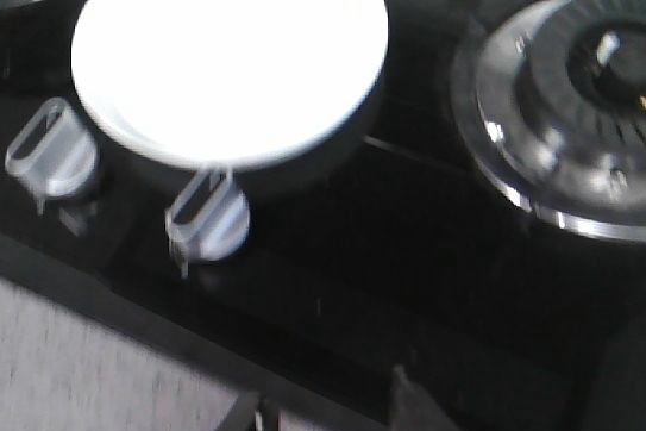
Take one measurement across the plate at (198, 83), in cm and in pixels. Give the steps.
Actual span ≈ 17.2 cm
Opposite edges: (75, 84), (374, 84)
Apparent span = 374 − 75 = 299 px
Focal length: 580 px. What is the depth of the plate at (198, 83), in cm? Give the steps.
Distance = focal length × actual span / apparent span = 580 × 17.2 / 299 = 33.4 cm
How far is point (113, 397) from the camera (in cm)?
29.0
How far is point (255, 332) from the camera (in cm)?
29.4
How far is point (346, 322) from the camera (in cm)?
29.3
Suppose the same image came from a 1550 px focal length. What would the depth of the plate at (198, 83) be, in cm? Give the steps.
Distance = focal length × actual span / apparent span = 1550 × 17.2 / 299 = 89.2 cm
